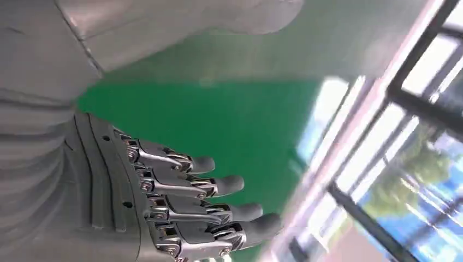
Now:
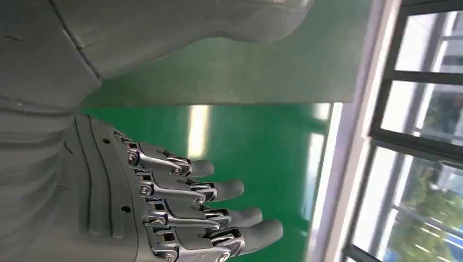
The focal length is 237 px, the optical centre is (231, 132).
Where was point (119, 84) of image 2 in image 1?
[154, 63]
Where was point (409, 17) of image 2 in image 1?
out of view
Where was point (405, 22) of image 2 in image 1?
out of view
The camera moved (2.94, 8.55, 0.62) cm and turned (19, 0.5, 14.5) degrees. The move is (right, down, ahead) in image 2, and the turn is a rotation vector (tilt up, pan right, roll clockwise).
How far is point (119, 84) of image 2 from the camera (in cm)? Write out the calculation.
In image 1: (154, 63)
Lens distortion: small
Without the rotation = (154, 63) rotated by (-19, -0.5, -14.5) degrees = (149, 164)
Parallax in y = 164 - 84 = 80 px
Pixels from centre = 164 - 132 = 32 px
Depth = (focal length × move down - pixels from centre × move ahead) / parallax = (237 × 8.55 - 32 × 0.62) / 80 = (2026.35 - 19.84) / 80 = 2006.51 / 80 = 25.1 cm
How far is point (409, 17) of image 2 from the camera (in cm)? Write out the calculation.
In image 1: out of view, so can't triangulate
Depth ≈ 215.3 cm
